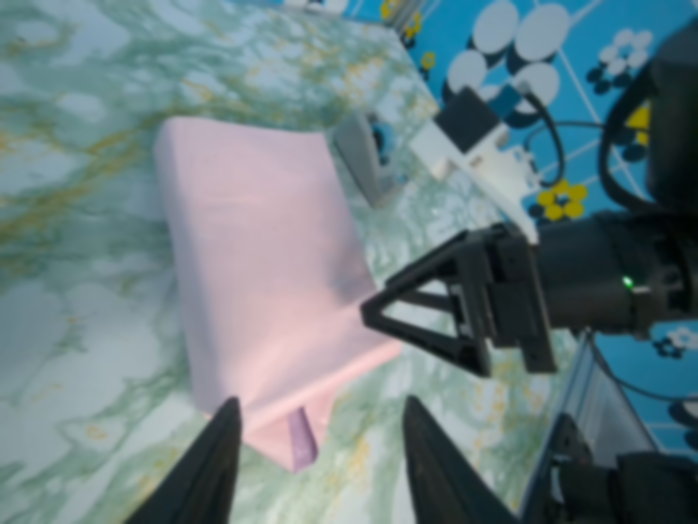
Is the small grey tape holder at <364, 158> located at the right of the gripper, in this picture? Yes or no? yes
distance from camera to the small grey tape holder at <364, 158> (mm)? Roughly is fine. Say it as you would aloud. three hundred eighty millimetres
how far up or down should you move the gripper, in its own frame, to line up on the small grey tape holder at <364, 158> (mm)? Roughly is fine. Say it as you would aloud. nine millimetres up
